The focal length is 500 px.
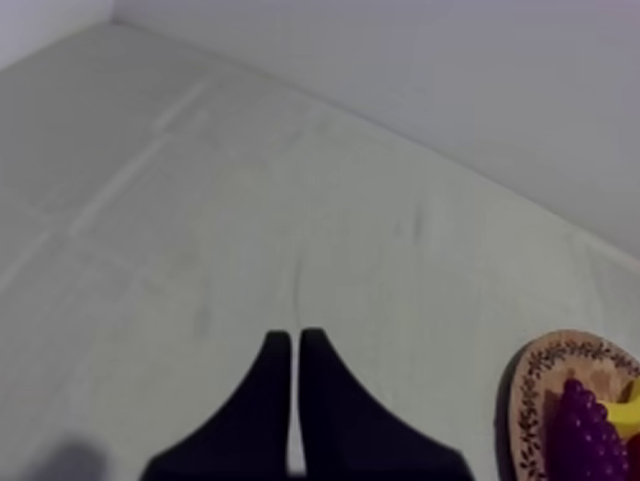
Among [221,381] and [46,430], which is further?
[221,381]

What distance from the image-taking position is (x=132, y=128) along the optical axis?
502 millimetres

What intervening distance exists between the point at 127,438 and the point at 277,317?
0.494 ft

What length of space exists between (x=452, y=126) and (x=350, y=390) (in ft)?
2.06

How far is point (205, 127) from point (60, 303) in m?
0.29

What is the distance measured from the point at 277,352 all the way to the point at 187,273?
0.28 meters

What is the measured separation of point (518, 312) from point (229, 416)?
1.468 ft

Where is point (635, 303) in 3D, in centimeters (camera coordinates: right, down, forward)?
(43.4, 8.5, 57.3)

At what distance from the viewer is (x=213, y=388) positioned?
1.013 feet

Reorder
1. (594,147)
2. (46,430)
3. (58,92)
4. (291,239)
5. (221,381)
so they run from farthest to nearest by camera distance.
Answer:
(594,147) > (58,92) > (291,239) > (221,381) > (46,430)

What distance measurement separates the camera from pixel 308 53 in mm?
658

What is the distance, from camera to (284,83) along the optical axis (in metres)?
0.69

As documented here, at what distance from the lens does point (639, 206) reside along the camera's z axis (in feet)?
2.10

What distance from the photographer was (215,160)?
1.642 feet

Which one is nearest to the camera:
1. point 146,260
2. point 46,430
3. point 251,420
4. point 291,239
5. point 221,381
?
point 251,420

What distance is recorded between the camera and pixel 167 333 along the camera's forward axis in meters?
0.33

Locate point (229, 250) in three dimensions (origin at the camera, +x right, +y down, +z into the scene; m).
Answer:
(-0.076, 0.008, 0.411)

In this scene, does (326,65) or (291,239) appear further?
(326,65)

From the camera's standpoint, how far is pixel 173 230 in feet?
1.33

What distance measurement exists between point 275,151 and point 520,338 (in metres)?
0.33

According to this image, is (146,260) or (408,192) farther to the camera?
(408,192)

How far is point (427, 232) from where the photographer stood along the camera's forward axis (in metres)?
0.52

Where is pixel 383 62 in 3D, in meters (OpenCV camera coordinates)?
(0.089, -0.241, 0.638)
